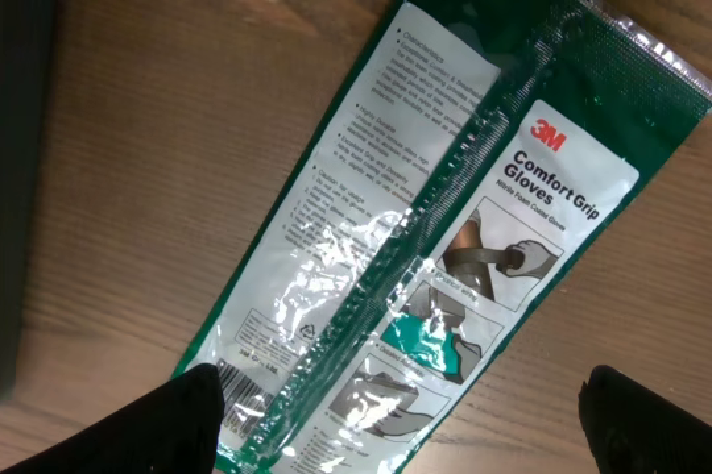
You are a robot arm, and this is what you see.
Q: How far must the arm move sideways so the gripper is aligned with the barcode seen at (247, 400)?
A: 7.9 centimetres to the left.
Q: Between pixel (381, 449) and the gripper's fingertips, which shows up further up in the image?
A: The gripper's fingertips.
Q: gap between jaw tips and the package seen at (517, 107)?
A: About 13.2 centimetres.
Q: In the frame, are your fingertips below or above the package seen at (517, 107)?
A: Below.
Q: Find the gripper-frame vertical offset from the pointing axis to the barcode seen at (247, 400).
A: 10.3 centimetres down.
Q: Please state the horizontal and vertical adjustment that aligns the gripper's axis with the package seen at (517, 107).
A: 5.0 centimetres to the right / 4.3 centimetres up.
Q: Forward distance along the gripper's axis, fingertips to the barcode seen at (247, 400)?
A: About 9.2 centimetres.
